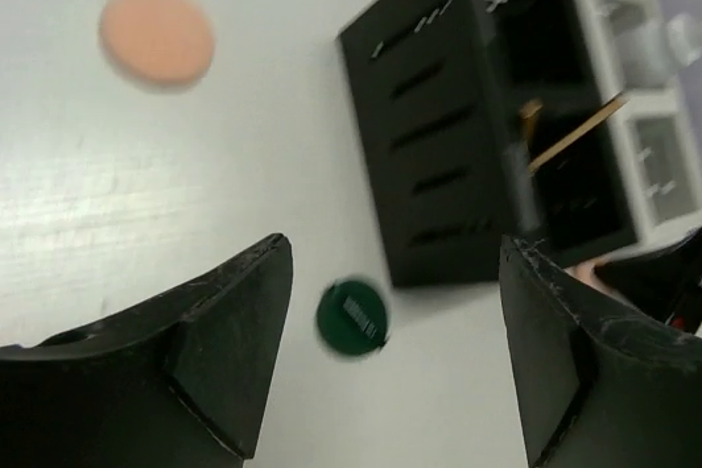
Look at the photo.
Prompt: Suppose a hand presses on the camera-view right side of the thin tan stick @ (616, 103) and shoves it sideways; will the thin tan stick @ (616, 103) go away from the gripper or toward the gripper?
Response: toward the gripper

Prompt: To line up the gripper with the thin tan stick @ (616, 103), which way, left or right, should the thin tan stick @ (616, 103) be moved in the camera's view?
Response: left

